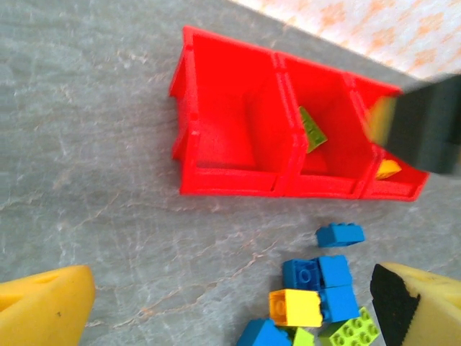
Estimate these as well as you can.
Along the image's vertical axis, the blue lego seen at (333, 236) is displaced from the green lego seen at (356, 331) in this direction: up.
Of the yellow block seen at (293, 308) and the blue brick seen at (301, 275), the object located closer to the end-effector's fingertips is the yellow block.
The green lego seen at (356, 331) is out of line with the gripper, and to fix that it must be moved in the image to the left.
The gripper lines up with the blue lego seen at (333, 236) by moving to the right.
